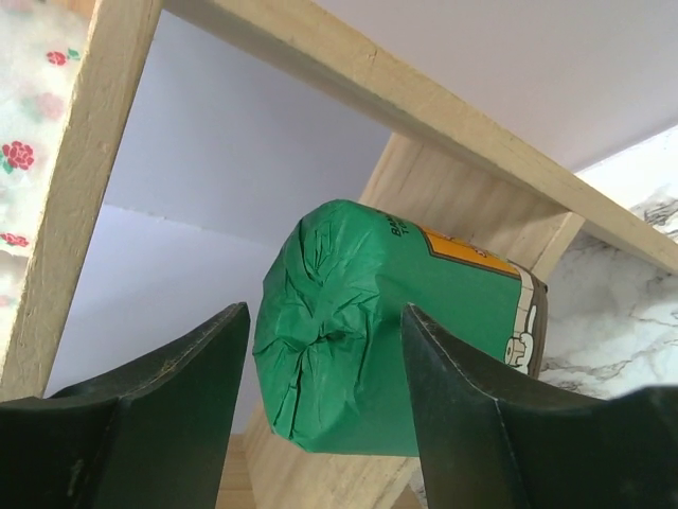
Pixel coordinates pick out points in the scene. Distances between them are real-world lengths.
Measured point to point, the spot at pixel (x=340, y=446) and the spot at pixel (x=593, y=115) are 14.9 inches apart.
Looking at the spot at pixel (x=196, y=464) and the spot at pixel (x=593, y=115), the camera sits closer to the spot at pixel (x=196, y=464).
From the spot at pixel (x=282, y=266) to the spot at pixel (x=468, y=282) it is 3.8 inches.
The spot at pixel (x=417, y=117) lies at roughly 6.0 inches from the camera.
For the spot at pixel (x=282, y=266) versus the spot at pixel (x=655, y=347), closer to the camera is the spot at pixel (x=282, y=266).
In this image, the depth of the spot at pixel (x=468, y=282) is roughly 7.0 inches.
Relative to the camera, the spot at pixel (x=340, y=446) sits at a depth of 6.8 inches.
